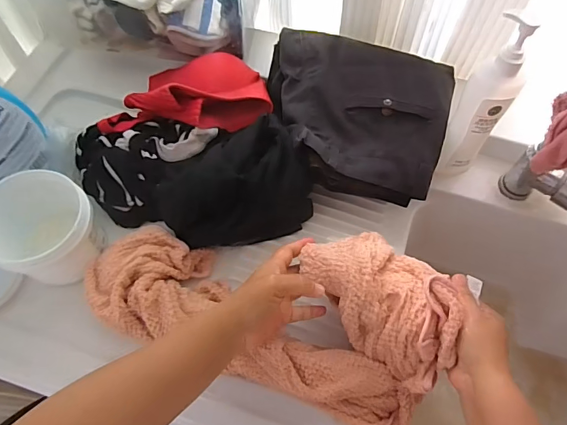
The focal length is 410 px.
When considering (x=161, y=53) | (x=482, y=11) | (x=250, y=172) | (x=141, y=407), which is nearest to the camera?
(x=141, y=407)

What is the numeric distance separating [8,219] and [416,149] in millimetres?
548

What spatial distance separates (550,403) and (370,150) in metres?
0.51

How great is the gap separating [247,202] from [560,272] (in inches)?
19.81

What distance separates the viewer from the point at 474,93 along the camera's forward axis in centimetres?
51.4

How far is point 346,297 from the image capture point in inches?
16.97

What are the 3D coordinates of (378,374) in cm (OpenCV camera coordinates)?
(11.0, 18.7, 45.0)

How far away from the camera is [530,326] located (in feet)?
2.19

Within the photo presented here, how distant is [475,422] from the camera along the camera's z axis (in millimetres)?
374

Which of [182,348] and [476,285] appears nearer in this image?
[182,348]

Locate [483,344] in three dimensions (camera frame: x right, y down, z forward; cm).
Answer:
(20.0, 13.2, 38.9)

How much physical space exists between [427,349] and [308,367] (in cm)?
13.1

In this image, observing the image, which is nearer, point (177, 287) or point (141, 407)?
point (141, 407)

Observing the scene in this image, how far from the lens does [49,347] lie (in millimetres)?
598

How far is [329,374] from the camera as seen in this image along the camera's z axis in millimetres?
443

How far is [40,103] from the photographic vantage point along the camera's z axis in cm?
74.7

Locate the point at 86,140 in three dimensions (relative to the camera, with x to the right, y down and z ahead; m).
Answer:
(-0.289, -0.103, 0.632)

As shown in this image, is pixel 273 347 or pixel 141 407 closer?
pixel 141 407

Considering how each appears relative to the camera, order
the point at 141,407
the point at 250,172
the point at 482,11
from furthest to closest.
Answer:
the point at 482,11 → the point at 250,172 → the point at 141,407

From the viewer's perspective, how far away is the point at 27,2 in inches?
29.33

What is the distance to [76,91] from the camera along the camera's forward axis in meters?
0.79

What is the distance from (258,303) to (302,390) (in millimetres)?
124

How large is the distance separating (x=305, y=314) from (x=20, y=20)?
2.317 feet
